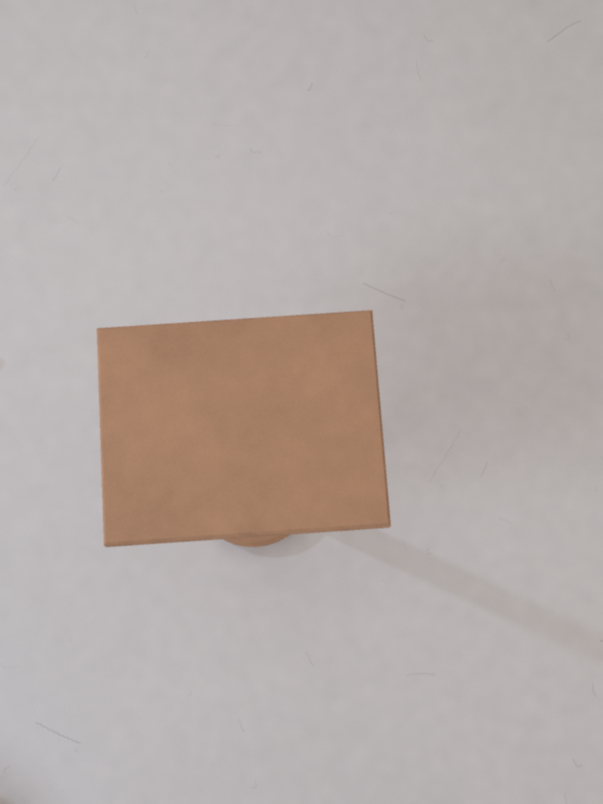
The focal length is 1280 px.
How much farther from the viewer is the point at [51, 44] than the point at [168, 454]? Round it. 0.20 metres
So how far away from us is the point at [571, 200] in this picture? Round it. 0.69 metres
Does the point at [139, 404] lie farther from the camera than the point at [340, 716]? no
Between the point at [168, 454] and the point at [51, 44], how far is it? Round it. 0.31 metres
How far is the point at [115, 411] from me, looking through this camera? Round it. 0.51 metres
